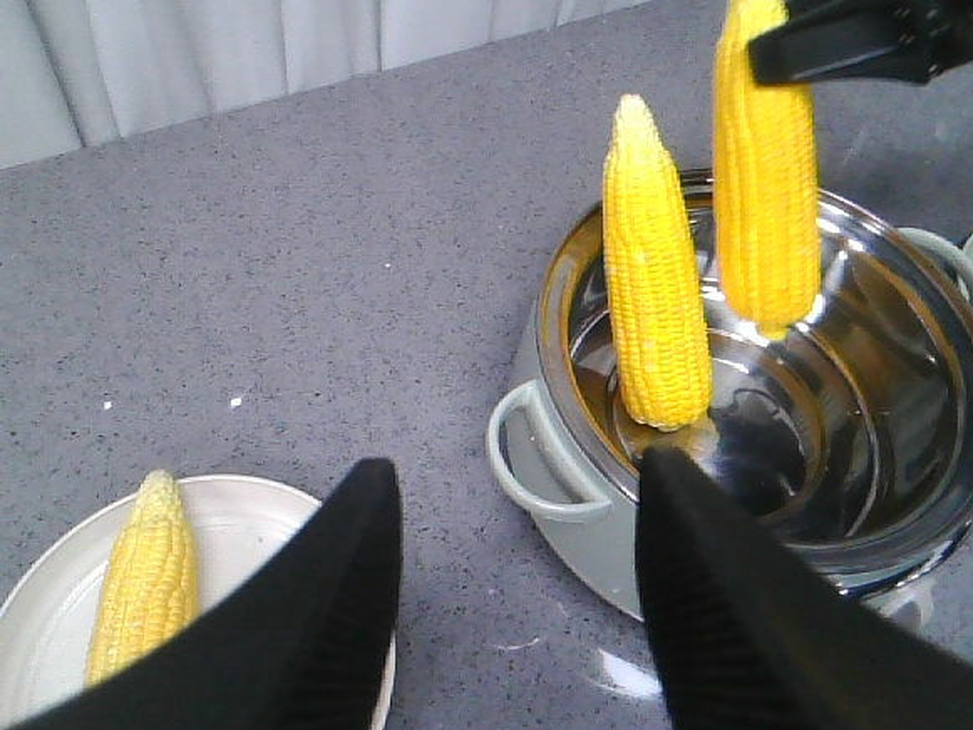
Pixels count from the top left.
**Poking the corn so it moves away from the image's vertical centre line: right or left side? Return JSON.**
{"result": "right"}

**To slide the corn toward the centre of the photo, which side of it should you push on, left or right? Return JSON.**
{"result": "left"}

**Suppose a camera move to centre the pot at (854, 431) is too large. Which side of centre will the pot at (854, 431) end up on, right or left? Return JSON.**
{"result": "left"}

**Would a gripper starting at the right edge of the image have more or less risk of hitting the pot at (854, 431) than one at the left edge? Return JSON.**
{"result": "more"}

